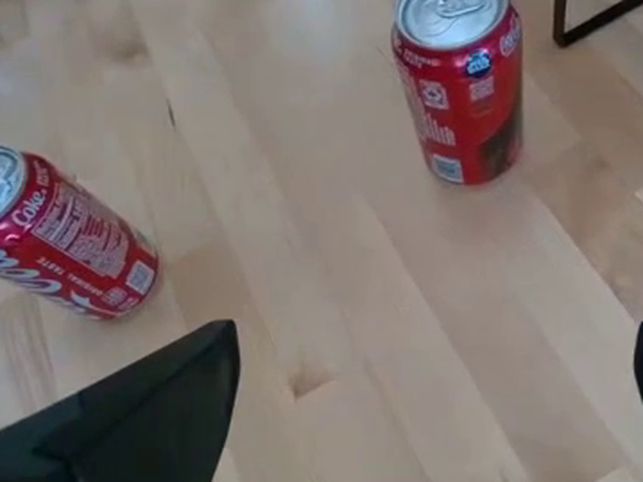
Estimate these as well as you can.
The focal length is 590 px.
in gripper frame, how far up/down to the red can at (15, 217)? Down 27 mm
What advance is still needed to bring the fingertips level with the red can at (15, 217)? 174 mm
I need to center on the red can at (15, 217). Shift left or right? Left
